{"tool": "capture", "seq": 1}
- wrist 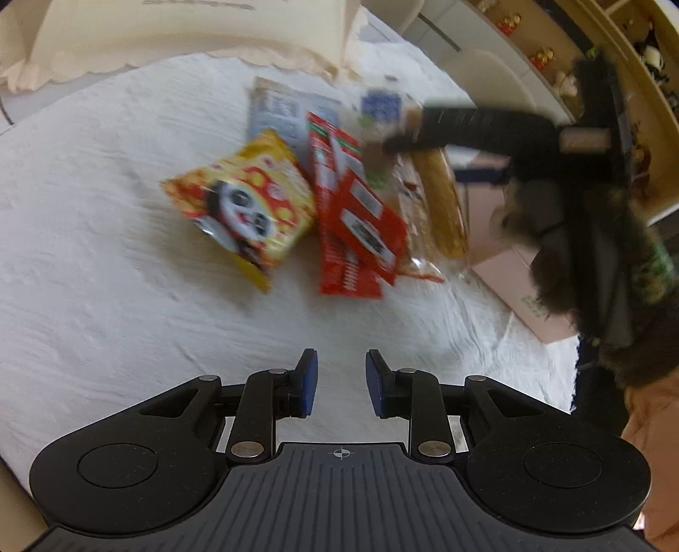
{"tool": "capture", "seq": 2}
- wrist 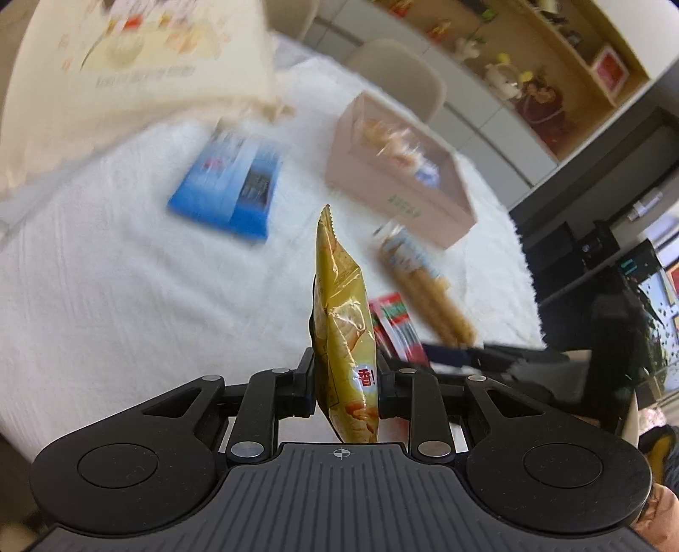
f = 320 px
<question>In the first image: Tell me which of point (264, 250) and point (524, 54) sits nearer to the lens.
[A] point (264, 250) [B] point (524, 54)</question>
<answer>A</answer>
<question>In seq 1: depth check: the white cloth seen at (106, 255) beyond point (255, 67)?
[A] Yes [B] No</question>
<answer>B</answer>
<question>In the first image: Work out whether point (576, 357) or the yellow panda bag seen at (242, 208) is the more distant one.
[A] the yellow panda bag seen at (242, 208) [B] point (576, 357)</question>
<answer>B</answer>
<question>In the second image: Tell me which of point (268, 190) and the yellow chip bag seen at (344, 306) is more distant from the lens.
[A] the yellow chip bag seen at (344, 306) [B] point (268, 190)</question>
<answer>B</answer>
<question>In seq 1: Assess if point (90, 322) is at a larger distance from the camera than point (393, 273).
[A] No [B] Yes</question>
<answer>A</answer>
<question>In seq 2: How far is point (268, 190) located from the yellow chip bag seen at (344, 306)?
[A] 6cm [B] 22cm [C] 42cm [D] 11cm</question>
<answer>B</answer>
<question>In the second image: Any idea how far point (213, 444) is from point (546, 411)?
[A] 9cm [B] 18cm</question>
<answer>A</answer>
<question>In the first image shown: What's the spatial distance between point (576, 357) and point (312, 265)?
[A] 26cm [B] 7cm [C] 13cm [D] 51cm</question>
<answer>D</answer>
